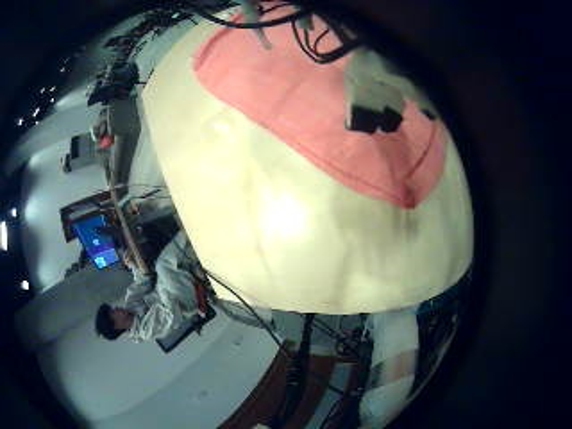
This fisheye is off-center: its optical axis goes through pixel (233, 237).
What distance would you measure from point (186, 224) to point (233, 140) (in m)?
0.23

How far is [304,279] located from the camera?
19.1 centimetres

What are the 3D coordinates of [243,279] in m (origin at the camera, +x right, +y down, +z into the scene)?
(0.022, 0.091, 0.280)

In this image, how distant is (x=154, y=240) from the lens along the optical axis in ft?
5.06

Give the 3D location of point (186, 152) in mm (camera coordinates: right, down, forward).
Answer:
(-97, -175, 238)

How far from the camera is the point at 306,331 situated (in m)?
0.20

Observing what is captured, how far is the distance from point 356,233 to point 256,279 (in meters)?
0.19

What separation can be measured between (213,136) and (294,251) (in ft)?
0.73

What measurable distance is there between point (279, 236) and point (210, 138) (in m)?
0.20

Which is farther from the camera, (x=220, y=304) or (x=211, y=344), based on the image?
(x=220, y=304)

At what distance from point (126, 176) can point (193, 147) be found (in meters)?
4.04

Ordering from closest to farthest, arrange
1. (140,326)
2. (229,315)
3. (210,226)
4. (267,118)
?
1. (267,118)
2. (210,226)
3. (140,326)
4. (229,315)

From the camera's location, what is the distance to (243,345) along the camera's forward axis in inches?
54.45

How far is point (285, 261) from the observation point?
20.2cm

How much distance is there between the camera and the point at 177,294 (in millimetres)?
929

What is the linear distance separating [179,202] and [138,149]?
115.89 inches

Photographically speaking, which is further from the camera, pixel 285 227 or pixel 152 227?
pixel 152 227

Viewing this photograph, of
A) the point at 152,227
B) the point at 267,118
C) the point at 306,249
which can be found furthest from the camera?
the point at 152,227

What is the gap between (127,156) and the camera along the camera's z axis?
215.6 centimetres

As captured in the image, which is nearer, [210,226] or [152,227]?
[210,226]

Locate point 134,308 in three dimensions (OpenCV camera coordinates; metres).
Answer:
(-0.741, 0.530, 0.783)

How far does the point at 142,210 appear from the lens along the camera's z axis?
260.1cm

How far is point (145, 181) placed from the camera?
2169 millimetres
